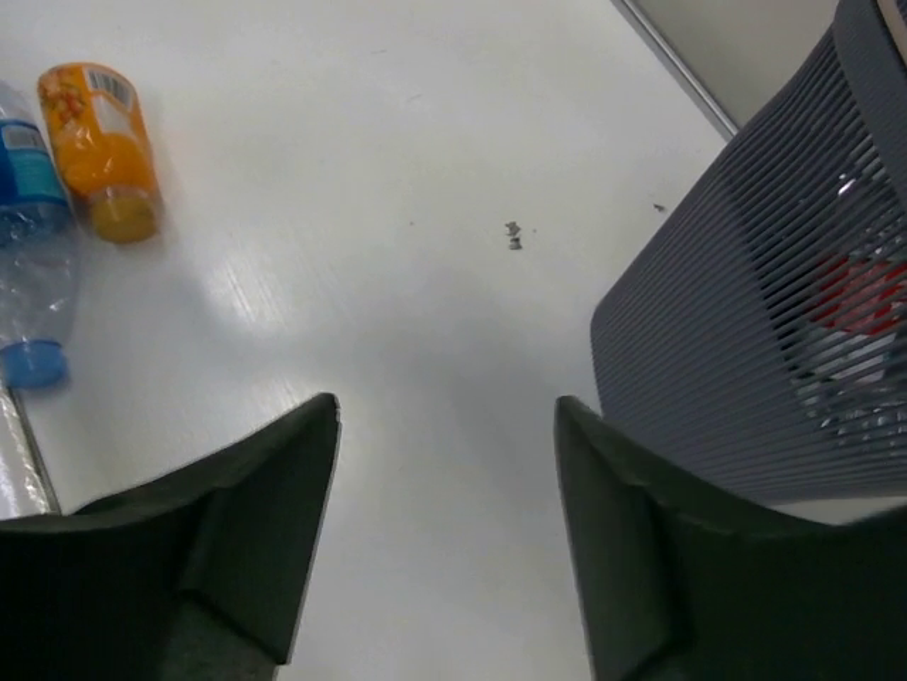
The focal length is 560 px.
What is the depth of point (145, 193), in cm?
40.2
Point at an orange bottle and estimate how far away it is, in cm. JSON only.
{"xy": [89, 105], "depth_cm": 37.7}
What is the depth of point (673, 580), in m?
0.065
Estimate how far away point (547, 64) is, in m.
0.602
